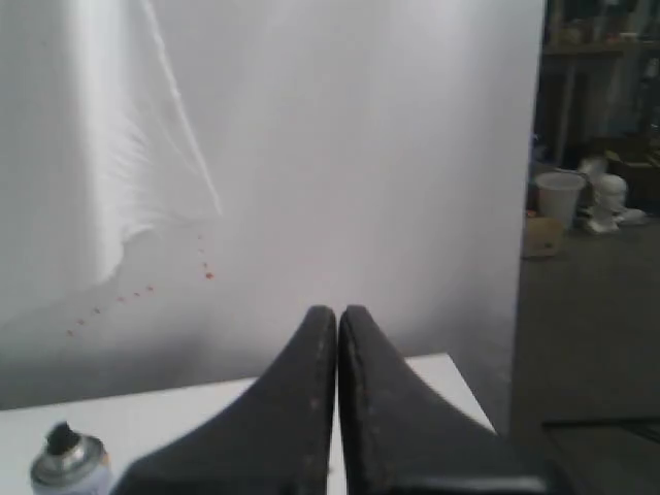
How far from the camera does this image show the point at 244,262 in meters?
0.75

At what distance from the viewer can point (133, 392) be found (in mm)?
809

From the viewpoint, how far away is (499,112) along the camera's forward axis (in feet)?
2.28

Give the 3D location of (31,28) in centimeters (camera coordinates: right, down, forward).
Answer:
(-33.7, -22.5, 58.1)

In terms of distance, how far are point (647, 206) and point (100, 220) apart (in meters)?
3.45

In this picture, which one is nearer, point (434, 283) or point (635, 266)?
point (434, 283)

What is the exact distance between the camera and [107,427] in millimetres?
658

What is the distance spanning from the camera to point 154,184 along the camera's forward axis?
2.259 ft

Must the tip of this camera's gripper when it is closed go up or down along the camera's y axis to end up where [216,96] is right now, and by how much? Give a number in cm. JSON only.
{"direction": "up", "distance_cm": 20.3}

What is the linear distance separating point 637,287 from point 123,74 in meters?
2.52

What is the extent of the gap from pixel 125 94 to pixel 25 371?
44.9cm

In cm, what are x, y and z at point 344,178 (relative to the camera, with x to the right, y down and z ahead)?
(2.3, -6.8, 71.7)

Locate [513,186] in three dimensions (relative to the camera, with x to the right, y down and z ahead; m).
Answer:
(0.264, -0.059, 0.732)

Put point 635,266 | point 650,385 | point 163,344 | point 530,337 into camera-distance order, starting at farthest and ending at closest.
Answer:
point 635,266
point 530,337
point 650,385
point 163,344

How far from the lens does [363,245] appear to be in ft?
2.48

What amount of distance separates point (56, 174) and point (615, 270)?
2649 millimetres

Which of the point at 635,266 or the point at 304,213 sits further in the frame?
the point at 635,266

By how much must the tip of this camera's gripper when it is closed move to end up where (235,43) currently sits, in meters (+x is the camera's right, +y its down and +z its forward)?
(-0.119, -0.264, 0.523)

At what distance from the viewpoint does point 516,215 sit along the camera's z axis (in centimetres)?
74.7

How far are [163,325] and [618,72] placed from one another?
3652mm

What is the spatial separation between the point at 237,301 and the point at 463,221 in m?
0.36

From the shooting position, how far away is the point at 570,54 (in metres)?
3.39

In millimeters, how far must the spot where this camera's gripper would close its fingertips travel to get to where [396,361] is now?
33

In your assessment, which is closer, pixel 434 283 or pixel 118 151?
pixel 118 151

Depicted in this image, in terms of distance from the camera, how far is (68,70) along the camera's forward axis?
1.963ft

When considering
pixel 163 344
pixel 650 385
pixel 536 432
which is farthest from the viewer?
pixel 650 385

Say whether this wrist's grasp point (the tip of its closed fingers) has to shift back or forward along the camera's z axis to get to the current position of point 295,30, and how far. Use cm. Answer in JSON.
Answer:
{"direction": "forward", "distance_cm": 52.4}
